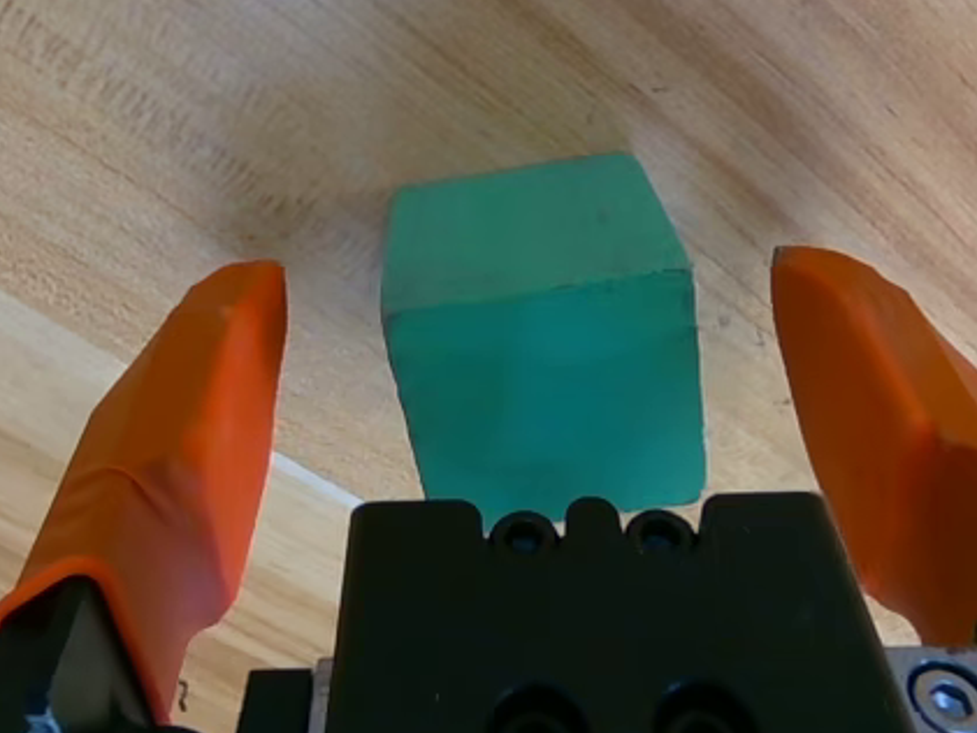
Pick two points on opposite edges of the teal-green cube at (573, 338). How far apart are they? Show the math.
Real size ~ 4.0 cm
Edge pixels: (390, 361), (694, 323)
Apparent size = sqrt((694 - 390)**2 + (361 - 323)**2) = 306 px
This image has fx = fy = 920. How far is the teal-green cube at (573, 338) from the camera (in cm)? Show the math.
Distance = focal length * real size / apparent size = 920 * 4.0 / 306 = 12.0 cm
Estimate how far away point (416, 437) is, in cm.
12.5
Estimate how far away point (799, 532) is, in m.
0.076
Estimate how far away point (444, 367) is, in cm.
12.0
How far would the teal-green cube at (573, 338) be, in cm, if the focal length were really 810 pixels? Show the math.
Distance = focal length * real size / apparent size = 810 * 4.0 / 306 = 10.6 cm
